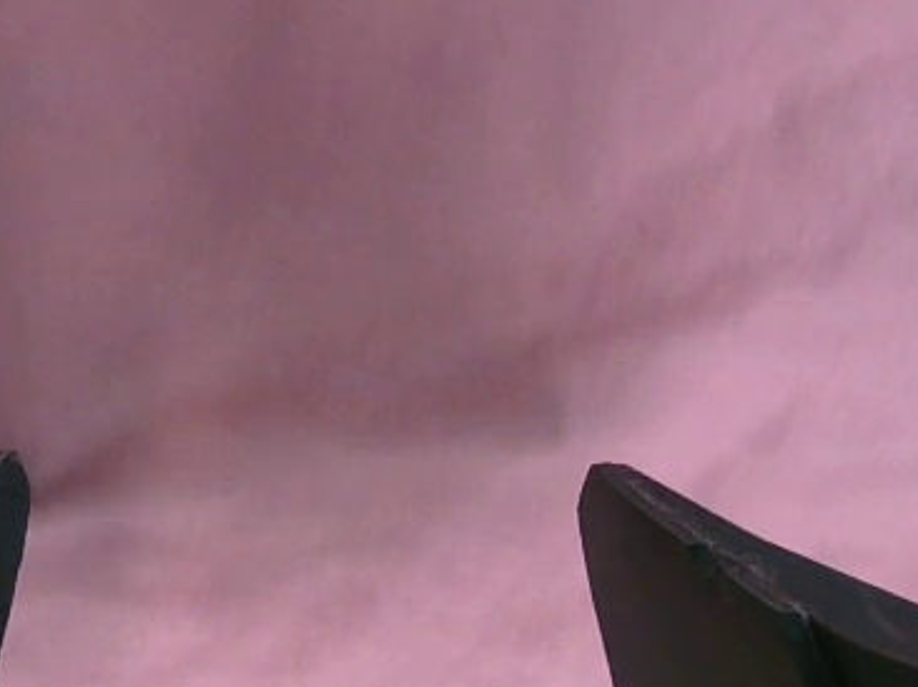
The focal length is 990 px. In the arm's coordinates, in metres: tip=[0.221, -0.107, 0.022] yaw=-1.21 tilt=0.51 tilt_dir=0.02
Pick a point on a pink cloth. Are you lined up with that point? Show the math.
Pink cloth: pixel (327, 154)
Spot straight below the gripper: (298, 450)
Error right in the image ≈ 0.004 m
Error up in the image ≈ 0.048 m
Image right, in the arm's axes = (cos(yaw), sin(yaw)) = (cos(-1.21), sin(-1.21)) = (0.353, -0.936)
Image up, in the arm's axes = (-sin(yaw), cos(yaw)) = (0.936, 0.353)
Move = error right × image right + error up × image up = 0.004 × (0.353, -0.936) + 0.048 × (0.936, 0.353) = (0.046, 0.013) m
Target = tip + move = (0.221, -0.107) + (0.046, 0.013) = (0.267, -0.094) m
Length of the move = √(0.046² + 0.013²) = 0.048 m
Lined up (within 0.02 m)? 0.048 ≥ 0.02, so no
